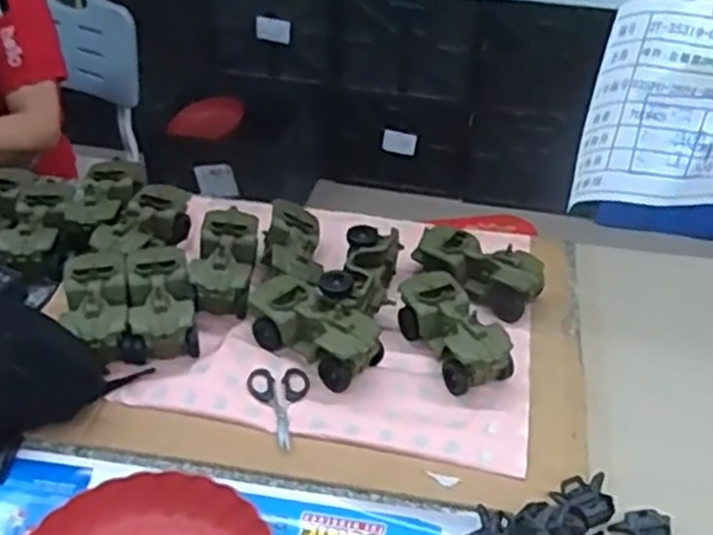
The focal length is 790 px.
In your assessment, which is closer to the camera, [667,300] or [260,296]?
[260,296]

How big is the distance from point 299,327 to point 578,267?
45.9cm

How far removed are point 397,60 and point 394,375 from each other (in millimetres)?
1615

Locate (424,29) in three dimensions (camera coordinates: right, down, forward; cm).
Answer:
(19.8, -69.0, 233.4)

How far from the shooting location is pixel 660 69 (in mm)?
265

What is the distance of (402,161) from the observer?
99.74 inches

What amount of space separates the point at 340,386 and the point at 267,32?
1.71 metres

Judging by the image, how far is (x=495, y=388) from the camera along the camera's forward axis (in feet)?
3.13

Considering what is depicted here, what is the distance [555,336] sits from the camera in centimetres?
104.5

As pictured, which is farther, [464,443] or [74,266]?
[74,266]

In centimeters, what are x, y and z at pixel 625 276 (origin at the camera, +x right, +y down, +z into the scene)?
(39.6, 1.5, 115.9)

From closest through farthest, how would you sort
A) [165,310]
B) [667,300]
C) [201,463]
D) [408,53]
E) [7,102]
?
[201,463] → [165,310] → [667,300] → [7,102] → [408,53]

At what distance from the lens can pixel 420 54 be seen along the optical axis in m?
2.38

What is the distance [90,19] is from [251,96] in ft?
2.81

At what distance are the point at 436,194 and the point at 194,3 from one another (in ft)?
3.05

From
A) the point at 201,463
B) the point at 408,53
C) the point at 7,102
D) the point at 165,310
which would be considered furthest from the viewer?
the point at 408,53

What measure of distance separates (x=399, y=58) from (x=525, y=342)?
5.088 feet

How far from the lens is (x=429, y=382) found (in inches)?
37.98

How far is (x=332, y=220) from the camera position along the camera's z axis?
1.21 metres

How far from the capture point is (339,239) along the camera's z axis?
1.16 metres

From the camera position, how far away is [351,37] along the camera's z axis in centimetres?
239.2

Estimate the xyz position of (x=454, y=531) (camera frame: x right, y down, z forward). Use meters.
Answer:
(0.100, 0.269, 0.791)

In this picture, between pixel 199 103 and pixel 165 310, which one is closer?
pixel 165 310
